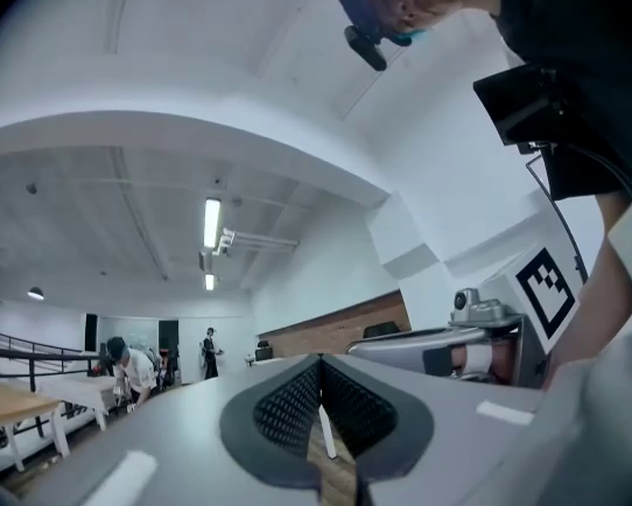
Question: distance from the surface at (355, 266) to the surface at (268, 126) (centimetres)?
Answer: ~157.1 centimetres

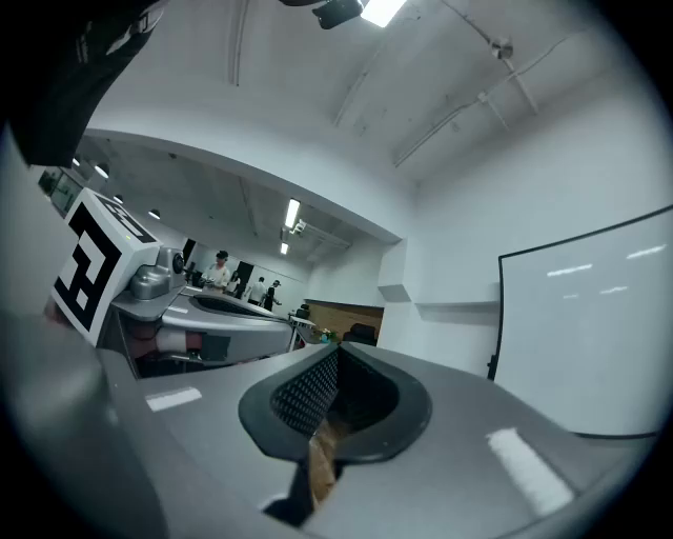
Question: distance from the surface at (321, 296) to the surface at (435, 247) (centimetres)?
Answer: ~347.1 centimetres

